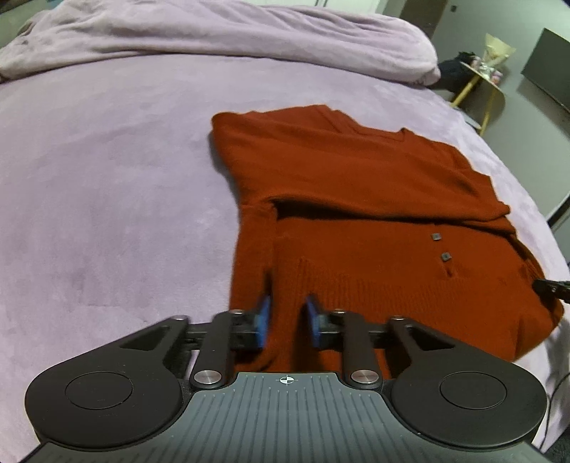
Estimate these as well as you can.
The distance from the camera to the spot at (x=343, y=240) is 221 millimeters.
The spot at (x=305, y=229) appears at a camera distance of 218 millimeters.
The spot at (x=461, y=143) and the spot at (x=193, y=245) differ in depth, and the closer of them is the spot at (x=193, y=245).
